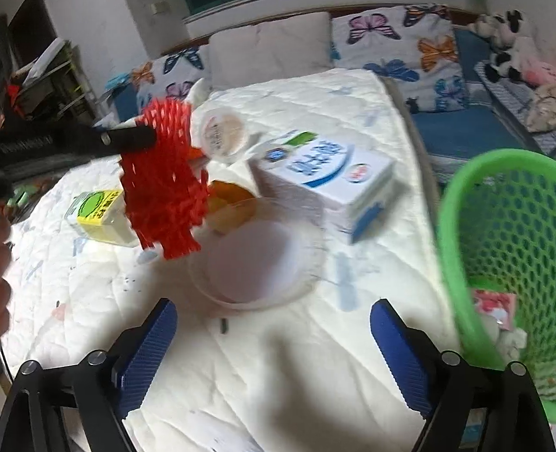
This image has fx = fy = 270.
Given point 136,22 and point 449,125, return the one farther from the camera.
Point 136,22.
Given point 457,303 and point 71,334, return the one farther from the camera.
Point 71,334.
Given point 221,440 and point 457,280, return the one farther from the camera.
Point 457,280.
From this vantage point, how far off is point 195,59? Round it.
1.09 meters.
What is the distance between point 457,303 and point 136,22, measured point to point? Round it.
1.95 meters.
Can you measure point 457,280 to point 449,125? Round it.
0.96 meters.
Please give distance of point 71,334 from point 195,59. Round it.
1.30 meters.
